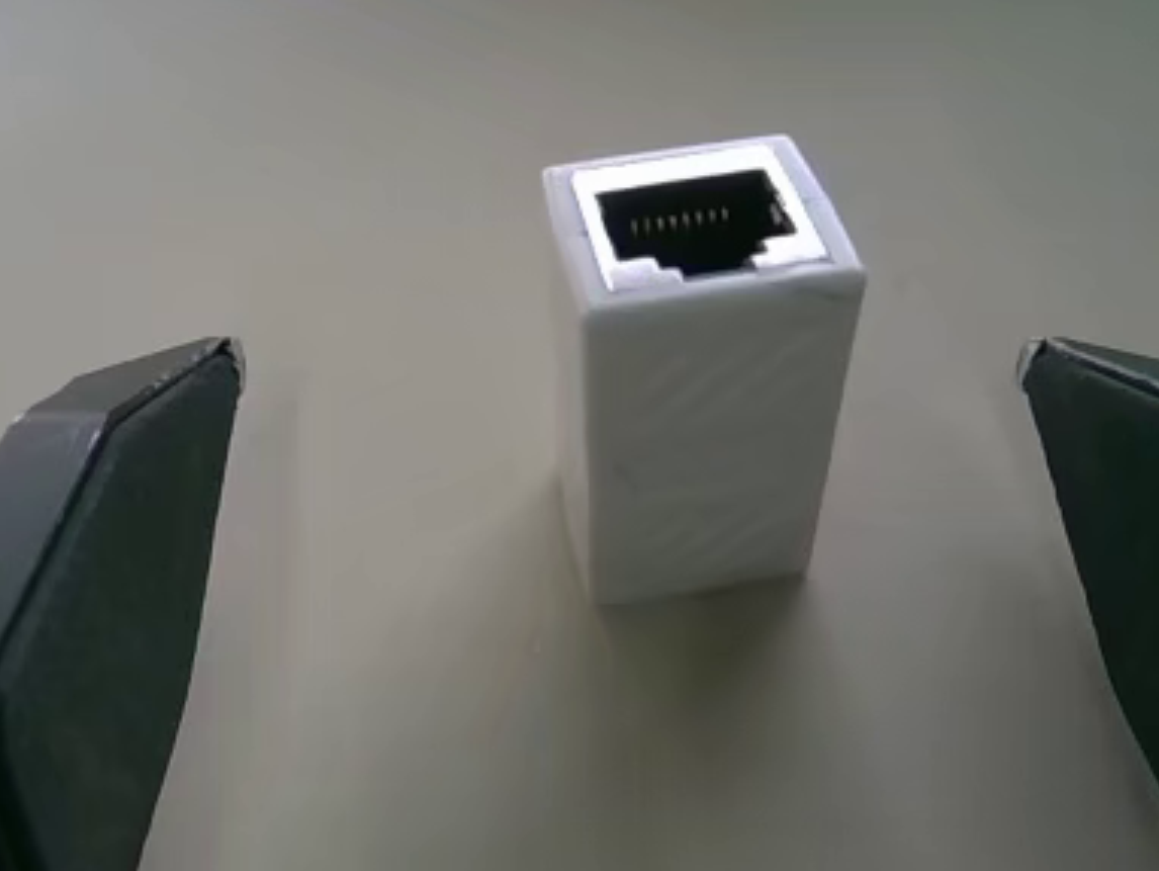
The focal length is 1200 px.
Operator: Planning a pinch grasp on the white coupler: how wide is it?
Robot: I'd estimate 0.8 inches.
Operator: Need depth of the white coupler from the camera.
Robot: About 3.4 inches from the camera.
